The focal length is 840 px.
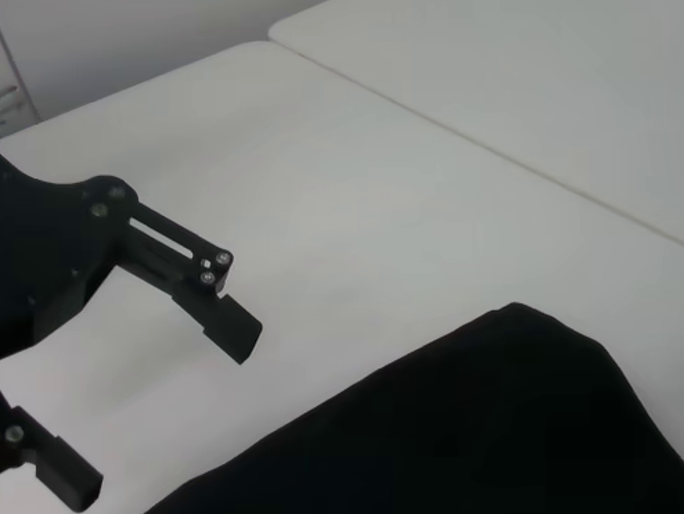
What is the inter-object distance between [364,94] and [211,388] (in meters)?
0.307

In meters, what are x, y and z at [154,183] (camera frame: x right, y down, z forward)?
(-0.131, -0.051, 0.593)

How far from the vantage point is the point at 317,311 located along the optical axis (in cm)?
44.5

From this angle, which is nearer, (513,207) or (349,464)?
(349,464)

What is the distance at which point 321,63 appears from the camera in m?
0.704

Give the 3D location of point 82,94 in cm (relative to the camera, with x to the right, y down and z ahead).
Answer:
(-23.8, -14.9, 78.7)

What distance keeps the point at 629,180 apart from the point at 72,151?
41.4 cm

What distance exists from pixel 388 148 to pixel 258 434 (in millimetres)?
251

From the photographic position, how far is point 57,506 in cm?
37.2

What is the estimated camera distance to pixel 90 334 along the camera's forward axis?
466 millimetres

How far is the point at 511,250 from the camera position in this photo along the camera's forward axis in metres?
0.456

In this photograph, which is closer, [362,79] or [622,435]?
[622,435]

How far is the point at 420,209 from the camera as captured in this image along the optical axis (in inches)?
19.82

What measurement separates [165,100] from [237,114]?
0.082 metres

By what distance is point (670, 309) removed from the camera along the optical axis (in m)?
0.396

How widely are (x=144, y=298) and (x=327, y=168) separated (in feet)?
0.509

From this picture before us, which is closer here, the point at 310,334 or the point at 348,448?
the point at 348,448

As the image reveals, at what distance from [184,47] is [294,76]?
172 mm

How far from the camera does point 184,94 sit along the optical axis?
0.703 metres

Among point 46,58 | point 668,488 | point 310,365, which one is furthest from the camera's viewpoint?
point 46,58

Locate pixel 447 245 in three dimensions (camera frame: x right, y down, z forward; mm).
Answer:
(60, -6, 469)

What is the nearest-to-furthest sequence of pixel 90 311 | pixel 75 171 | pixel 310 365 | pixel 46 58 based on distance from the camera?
1. pixel 310 365
2. pixel 90 311
3. pixel 75 171
4. pixel 46 58

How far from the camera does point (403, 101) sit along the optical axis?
620mm
